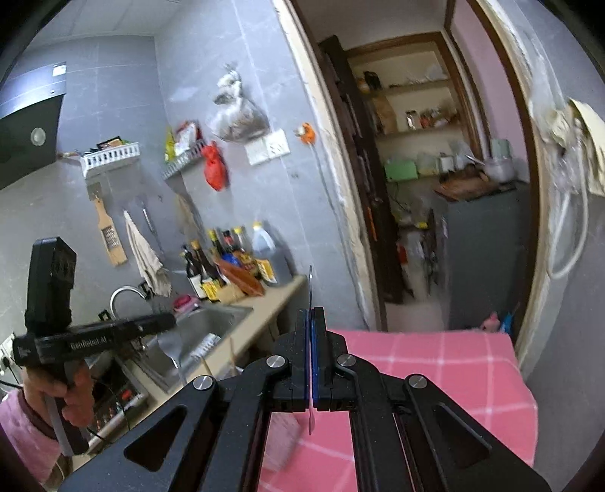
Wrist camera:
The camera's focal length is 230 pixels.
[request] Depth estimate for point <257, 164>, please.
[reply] 0.795 meters
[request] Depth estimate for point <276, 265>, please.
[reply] 0.856 meters
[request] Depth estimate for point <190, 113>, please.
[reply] 0.814 meters
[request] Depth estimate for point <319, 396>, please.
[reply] 0.066 meters
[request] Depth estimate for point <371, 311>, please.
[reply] 0.880 meters
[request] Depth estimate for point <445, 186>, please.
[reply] 1.025 meters
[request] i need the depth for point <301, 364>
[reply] 0.078 meters
